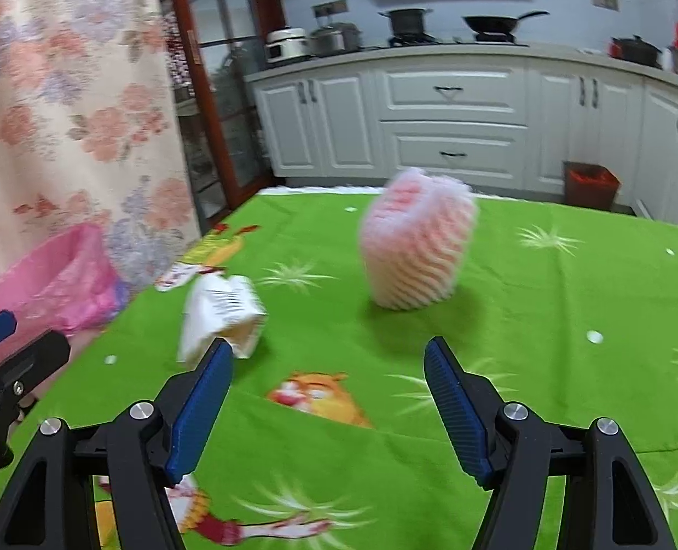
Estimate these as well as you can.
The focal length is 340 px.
### Q: distance between the point at (526, 239) and the point at (201, 24) in centimetres?
About 216.4cm.

### Determine whether the point at (483, 97) is positioned at a distance of less than 70cm from the camera. Write 1 for yes and 0 for no.
0

### Give me the direct distance from the point at (483, 97) to the point at (470, 65). Answer in centimetres.
About 15.7cm.

### How far is the point at (565, 93) from where the picture was taken in centimetres?
About 105.6cm.

### Using depth, how far is the point at (586, 244) from the point at (565, 93) in centimetres?
About 130.3cm.

### The point at (201, 24) nearer to the lens than the point at (526, 239)? Write 1 for yes and 0 for no.
0

